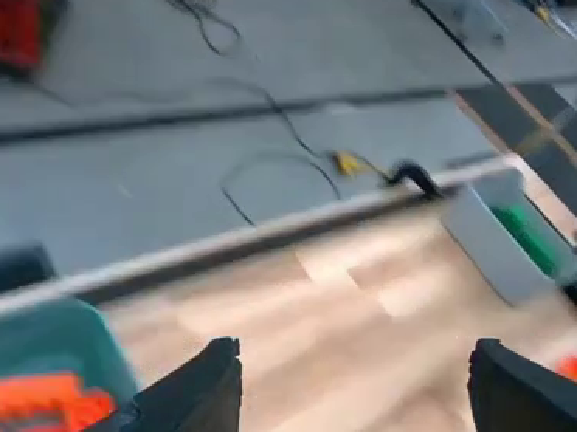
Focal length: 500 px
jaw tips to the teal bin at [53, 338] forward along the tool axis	28.8 centimeters
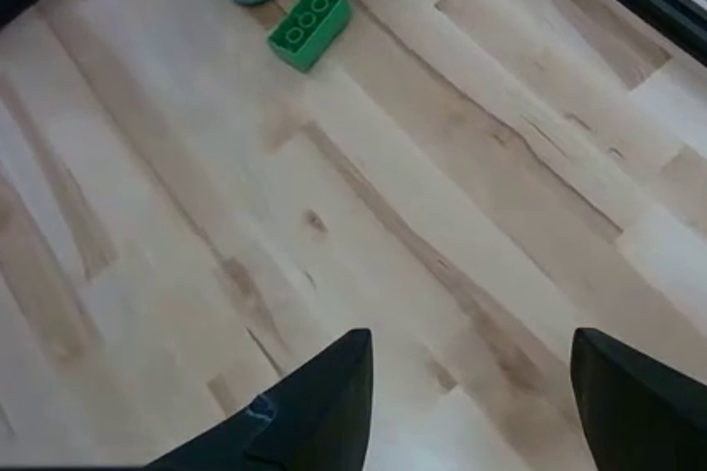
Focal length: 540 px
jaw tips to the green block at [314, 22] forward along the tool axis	35.0 centimeters
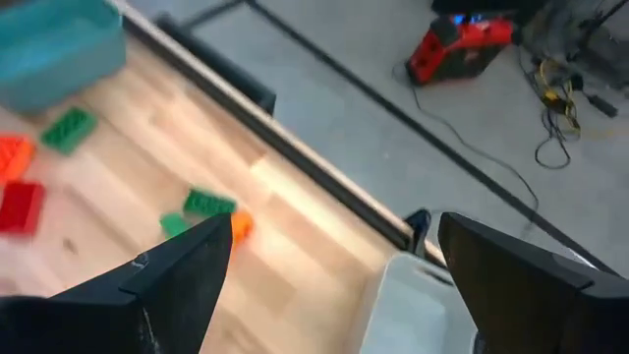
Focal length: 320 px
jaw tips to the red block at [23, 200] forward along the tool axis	24.1 centimeters
